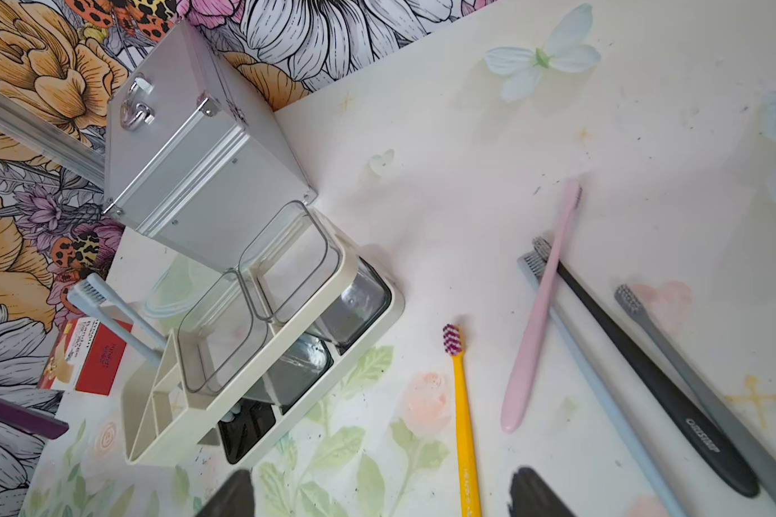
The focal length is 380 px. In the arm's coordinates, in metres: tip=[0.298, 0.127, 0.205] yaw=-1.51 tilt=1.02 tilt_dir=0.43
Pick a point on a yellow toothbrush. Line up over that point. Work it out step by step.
Yellow toothbrush: at (452, 336)
Where the gripper would land: (536, 475)
Offset right in the image ~ -0.046 m
Offset up in the image ~ 0.090 m
Image right, in the arm's axes = (cos(yaw), sin(yaw)) = (cos(-1.51), sin(-1.51)) = (0.061, -0.998)
Image up, in the arm's axes = (-sin(yaw), cos(yaw)) = (0.998, 0.061)
Move = offset right * image right + offset up * image up = -0.046 * (0.061, -0.998) + 0.090 * (0.998, 0.061) = (0.087, 0.051) m
Target = tip + move = (0.298, 0.127) + (0.087, 0.051) = (0.385, 0.178) m
Length of the move = sqrt(0.087**2 + 0.051**2) = 0.101 m
Already lined up (within 0.02 m)? 0.101 >= 0.02, so no
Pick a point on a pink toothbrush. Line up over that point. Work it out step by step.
Pink toothbrush: at (520, 386)
Where the gripper would land: (536, 475)
Offset right in the image ~ -0.002 m
Offset up in the image ~ 0.053 m
Image right, in the arm's axes = (cos(yaw), sin(yaw)) = (cos(-1.51), sin(-1.51)) = (0.061, -0.998)
Image up, in the arm's axes = (-sin(yaw), cos(yaw)) = (0.998, 0.061)
Move = offset right * image right + offset up * image up = -0.002 * (0.061, -0.998) + 0.053 * (0.998, 0.061) = (0.053, 0.005) m
Target = tip + move = (0.298, 0.127) + (0.053, 0.005) = (0.351, 0.132) m
Length of the move = sqrt(0.053**2 + 0.005**2) = 0.053 m
Already lined up (within 0.02 m)? 0.053 >= 0.02, so no
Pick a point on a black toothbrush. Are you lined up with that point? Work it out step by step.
Black toothbrush: at (691, 420)
Where the gripper would land: (536, 475)
Offset right in the image ~ 0.091 m
Offset up in the image ~ 0.028 m
Image right, in the arm's axes = (cos(yaw), sin(yaw)) = (cos(-1.51), sin(-1.51)) = (0.061, -0.998)
Image up, in the arm's axes = (-sin(yaw), cos(yaw)) = (0.998, 0.061)
Move = offset right * image right + offset up * image up = 0.091 * (0.061, -0.998) + 0.028 * (0.998, 0.061) = (0.033, -0.089) m
Target = tip + move = (0.298, 0.127) + (0.033, -0.089) = (0.331, 0.038) m
Length of the move = sqrt(0.033**2 + (-0.089)**2) = 0.095 m
Lined up (within 0.02 m)? 0.095 >= 0.02, so no
